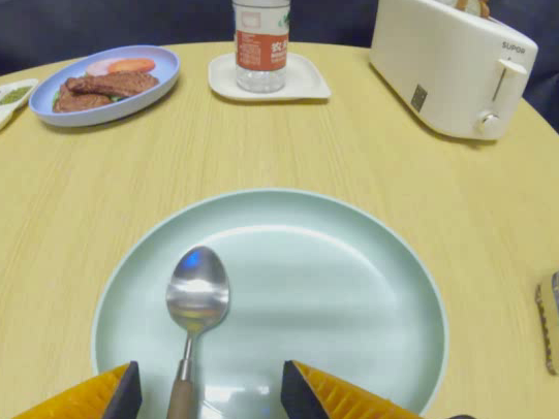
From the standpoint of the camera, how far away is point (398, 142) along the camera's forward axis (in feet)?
1.086

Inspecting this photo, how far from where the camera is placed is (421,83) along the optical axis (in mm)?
324

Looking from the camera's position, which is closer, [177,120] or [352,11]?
[177,120]

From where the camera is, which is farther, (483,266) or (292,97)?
(292,97)

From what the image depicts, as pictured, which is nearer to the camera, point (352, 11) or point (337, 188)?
point (337, 188)

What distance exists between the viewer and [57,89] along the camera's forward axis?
1.117ft

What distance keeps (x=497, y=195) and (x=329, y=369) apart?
0.266m

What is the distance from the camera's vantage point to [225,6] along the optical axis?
523 mm

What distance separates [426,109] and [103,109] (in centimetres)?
34.2

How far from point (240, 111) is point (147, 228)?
18.9 centimetres

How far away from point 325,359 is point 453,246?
147 millimetres

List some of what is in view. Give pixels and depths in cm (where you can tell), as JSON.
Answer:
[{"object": "spoon", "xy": [190, 353], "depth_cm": 15.7}, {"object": "small white tray", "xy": [302, 85], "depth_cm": 38.8}, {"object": "water bottle", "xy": [260, 12]}, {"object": "white toaster", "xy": [452, 59], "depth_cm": 26.3}, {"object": "pale green plate", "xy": [348, 301], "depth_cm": 19.6}]

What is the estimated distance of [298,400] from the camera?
121 millimetres

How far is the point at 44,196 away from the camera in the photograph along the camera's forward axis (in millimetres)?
238

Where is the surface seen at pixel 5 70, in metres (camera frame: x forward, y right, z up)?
(0.494, -0.591, 0.385)

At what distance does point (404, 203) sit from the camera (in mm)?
268

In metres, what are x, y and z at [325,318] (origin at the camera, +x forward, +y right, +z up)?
(0.188, 0.030, -0.073)

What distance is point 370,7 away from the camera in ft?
1.803
